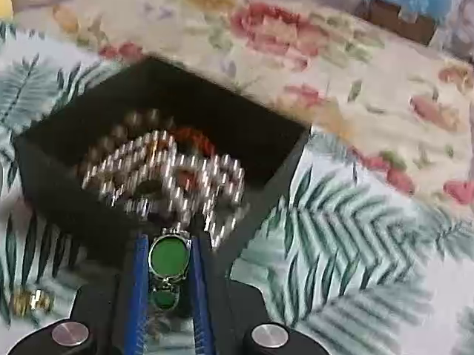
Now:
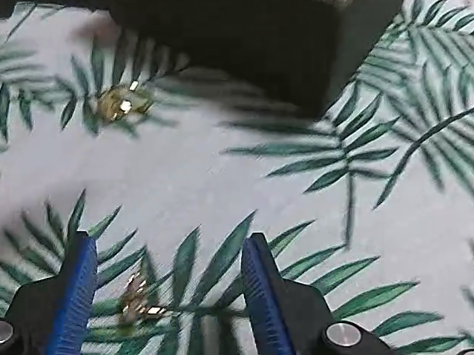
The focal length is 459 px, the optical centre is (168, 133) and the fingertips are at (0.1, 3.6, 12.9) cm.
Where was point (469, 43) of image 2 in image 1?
[346, 226]
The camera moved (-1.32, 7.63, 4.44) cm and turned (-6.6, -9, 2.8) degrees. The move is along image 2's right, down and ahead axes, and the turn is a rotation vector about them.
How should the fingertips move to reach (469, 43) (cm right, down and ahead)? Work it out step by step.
Same point in image 1: (346, 226)
Lens distortion: too large to triangulate
Depth ~ 22.5 cm
Right of the camera ~ 17.8 cm
Down from the camera ~ -5.4 cm
Offset = (right, down, depth) - fingertips = (17.8, -5.4, 22.5) - (0.1, 3.6, 12.9) = (17.7, -9.0, 9.6) cm
Is that point where the fingertips would close? no
